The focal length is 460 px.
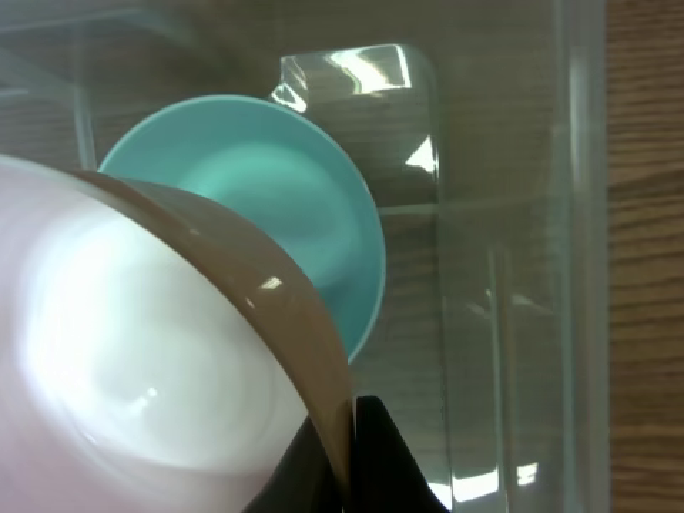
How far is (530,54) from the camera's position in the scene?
20.3 cm

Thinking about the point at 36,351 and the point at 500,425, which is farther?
the point at 500,425

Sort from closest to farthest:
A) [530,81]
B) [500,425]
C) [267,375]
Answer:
[267,375]
[530,81]
[500,425]

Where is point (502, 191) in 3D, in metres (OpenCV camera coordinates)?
(0.074, -0.030, 0.213)

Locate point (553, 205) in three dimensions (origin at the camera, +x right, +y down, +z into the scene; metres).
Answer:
(0.097, -0.023, 0.211)

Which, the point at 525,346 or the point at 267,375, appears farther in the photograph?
the point at 525,346

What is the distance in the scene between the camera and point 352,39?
0.21 meters

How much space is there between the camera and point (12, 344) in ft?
0.40

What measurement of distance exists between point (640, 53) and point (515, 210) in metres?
0.08

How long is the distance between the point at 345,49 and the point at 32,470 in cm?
19.6

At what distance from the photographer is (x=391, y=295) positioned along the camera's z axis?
0.23 metres

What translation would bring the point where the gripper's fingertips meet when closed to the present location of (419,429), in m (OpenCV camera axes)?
(0.039, 0.053, 0.138)

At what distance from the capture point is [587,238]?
211 millimetres

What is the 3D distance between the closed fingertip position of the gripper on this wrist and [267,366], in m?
0.03

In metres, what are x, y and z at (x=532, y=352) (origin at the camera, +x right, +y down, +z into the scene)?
(0.091, 0.046, 0.221)

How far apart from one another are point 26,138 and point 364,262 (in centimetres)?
19.5

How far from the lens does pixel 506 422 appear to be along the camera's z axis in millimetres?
227

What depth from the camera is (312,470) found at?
6.3 cm

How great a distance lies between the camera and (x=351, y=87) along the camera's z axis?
0.21 metres

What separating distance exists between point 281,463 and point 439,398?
0.18 m

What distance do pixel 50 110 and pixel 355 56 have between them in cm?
15.9

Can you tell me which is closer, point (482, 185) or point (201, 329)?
point (201, 329)

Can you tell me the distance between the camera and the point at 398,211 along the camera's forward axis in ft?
0.72

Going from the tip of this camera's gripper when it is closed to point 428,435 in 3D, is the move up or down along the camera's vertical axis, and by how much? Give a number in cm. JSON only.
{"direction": "down", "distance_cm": 5.6}

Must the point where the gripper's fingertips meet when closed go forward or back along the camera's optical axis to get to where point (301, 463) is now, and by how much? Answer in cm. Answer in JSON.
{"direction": "back", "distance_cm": 2.9}

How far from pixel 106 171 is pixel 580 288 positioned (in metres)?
0.21

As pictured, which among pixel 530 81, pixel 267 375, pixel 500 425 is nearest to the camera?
pixel 267 375
